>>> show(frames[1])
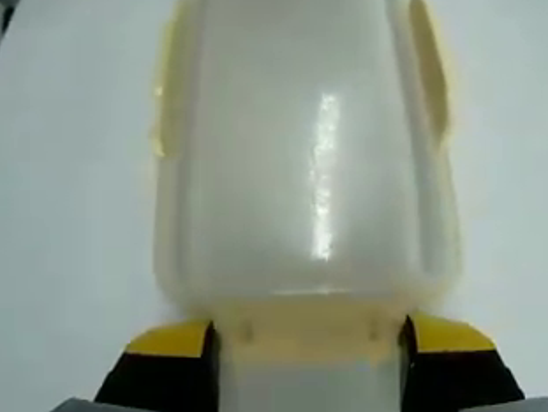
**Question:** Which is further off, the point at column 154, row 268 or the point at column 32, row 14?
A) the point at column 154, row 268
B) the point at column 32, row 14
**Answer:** B) the point at column 32, row 14

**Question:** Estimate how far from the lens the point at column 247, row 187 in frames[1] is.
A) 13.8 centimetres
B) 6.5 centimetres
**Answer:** A) 13.8 centimetres

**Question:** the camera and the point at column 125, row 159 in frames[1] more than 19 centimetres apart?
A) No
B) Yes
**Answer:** A) No

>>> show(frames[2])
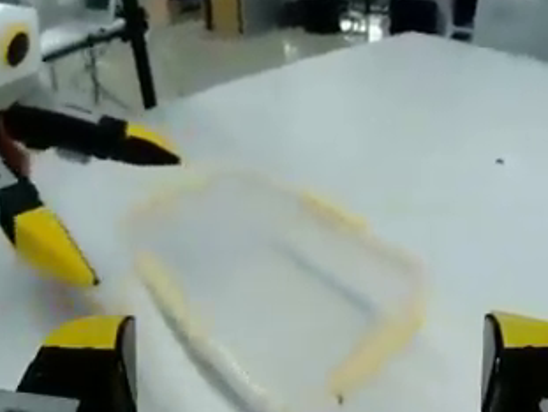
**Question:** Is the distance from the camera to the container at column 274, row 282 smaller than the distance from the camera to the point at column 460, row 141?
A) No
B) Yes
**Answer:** B) Yes

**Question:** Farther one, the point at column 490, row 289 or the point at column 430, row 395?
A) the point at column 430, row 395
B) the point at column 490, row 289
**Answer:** B) the point at column 490, row 289

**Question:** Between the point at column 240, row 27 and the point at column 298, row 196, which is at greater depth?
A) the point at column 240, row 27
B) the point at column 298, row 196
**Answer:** A) the point at column 240, row 27

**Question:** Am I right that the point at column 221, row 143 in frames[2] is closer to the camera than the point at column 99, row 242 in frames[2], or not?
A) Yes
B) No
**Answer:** B) No

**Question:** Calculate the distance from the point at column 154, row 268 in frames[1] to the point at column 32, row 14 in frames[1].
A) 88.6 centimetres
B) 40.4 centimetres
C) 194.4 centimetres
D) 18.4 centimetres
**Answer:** D) 18.4 centimetres

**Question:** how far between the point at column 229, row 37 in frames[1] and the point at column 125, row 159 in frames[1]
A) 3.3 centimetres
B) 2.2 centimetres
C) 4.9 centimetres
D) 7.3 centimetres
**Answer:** D) 7.3 centimetres

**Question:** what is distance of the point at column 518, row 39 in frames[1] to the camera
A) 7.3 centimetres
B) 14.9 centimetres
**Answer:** B) 14.9 centimetres

